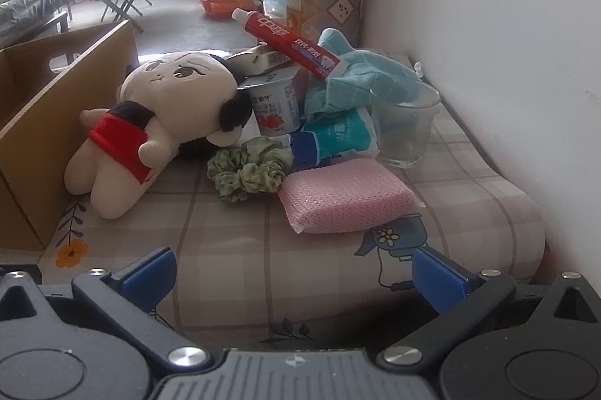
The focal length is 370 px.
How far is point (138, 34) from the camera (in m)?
2.147
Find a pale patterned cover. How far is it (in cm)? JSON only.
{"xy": [255, 283], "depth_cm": 26.4}
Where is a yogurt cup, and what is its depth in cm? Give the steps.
Position in the image: (274, 102)
Edge pixels: (269, 72), (287, 132)
Size in the image = √((287 - 269)² + (132 - 72)²) = 63 px
Physical size ≈ 6.9 cm
Depth = focal length · physical size / size in the image = 370 · 6.9 / 63 = 40.5 cm
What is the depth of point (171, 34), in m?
2.131
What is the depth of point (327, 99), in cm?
35.6
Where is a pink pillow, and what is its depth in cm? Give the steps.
Position in the image: (357, 194)
Edge pixels: (285, 211), (403, 183)
Size in the image = √((403 - 285)² + (211 - 183)²) = 121 px
Physical size ≈ 10.0 cm
Depth = focal length · physical size / size in the image = 370 · 10.0 / 121 = 30.6 cm
